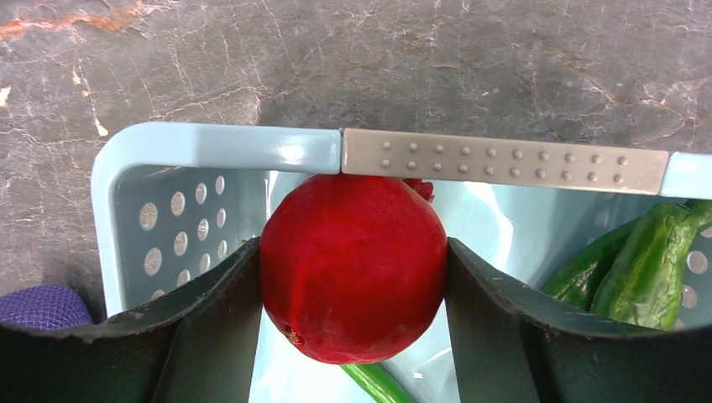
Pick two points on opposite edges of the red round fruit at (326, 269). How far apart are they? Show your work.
Actual size: about 6.3 cm
Edge pixels: (259, 269), (446, 269)
Size in pixels = 446 - 259 = 187 px
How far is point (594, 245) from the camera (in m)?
0.159
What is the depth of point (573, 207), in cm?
17.3
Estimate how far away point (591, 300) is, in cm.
15.6
